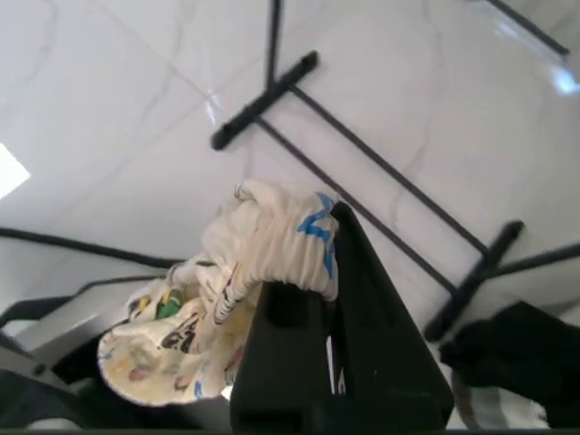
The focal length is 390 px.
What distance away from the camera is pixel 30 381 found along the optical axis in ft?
1.30

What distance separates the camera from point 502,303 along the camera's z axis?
989 mm

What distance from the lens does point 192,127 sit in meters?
1.03

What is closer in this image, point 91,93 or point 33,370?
point 33,370

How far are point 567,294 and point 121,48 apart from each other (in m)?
1.37

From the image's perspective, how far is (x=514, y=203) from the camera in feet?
3.54

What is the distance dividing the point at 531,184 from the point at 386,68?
20.82 inches

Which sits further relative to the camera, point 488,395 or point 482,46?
point 482,46

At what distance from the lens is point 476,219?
105.0 cm

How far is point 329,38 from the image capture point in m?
1.17

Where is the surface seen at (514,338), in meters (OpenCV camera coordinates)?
(0.309, 0.168, 0.540)

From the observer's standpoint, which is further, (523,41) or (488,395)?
(523,41)

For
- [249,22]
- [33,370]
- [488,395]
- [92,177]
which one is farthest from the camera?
[249,22]

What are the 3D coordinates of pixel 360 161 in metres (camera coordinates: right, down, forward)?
(0.189, -0.151, 1.061)

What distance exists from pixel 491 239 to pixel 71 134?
3.685 ft

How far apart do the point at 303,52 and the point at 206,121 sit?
36.5cm

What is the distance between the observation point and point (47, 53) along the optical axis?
1.04 m

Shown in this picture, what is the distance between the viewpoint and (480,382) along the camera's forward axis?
2.010 feet

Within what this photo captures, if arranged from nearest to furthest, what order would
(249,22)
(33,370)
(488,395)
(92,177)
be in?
(33,370) → (488,395) → (92,177) → (249,22)

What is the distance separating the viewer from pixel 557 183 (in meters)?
1.11

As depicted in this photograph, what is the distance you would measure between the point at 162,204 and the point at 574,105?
1.25 meters

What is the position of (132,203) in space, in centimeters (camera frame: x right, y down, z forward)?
(-38.8, -3.4, 95.1)

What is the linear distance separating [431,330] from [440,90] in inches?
27.32
